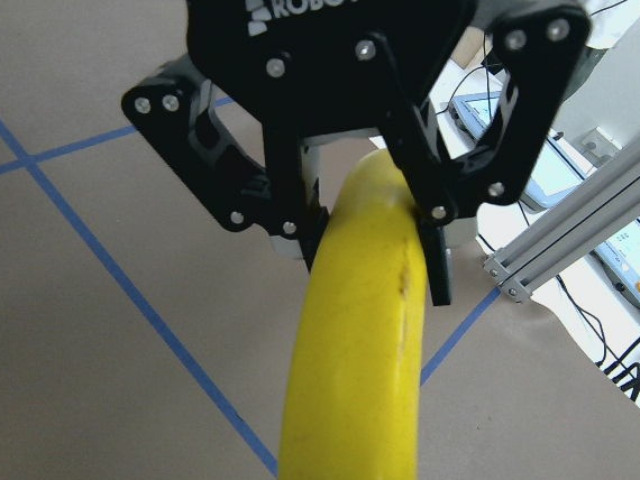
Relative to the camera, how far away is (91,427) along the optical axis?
0.384m

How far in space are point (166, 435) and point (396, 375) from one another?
0.329 meters

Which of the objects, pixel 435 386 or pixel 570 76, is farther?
pixel 435 386

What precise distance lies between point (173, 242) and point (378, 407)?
0.413m

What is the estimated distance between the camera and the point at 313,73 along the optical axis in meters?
0.136

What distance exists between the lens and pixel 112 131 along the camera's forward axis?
550 mm

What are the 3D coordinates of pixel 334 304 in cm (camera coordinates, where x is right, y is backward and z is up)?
(0.4, -13.7, -1.7)

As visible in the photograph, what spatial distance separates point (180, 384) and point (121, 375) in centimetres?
4.6

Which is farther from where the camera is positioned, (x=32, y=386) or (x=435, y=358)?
(x=435, y=358)

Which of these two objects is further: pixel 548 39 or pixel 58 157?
pixel 58 157

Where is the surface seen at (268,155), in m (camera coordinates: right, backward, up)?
(-0.015, -0.154, 0.025)

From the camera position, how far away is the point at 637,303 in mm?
922

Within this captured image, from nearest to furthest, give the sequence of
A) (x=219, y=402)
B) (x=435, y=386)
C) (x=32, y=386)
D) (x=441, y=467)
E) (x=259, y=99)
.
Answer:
(x=259, y=99) < (x=32, y=386) < (x=219, y=402) < (x=441, y=467) < (x=435, y=386)

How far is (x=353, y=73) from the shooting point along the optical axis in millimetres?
135

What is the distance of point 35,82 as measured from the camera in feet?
1.793

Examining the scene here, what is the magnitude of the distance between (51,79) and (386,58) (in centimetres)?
53.9

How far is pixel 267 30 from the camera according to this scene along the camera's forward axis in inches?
5.13

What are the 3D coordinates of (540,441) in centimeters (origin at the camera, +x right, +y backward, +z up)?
(23.2, -54.1, -21.2)

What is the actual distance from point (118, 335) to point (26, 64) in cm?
32.9

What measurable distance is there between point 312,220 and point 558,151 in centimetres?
108.5

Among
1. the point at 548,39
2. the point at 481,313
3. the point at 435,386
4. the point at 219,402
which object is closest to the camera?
the point at 548,39

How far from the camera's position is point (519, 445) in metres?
0.527

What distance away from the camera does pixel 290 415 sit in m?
0.128
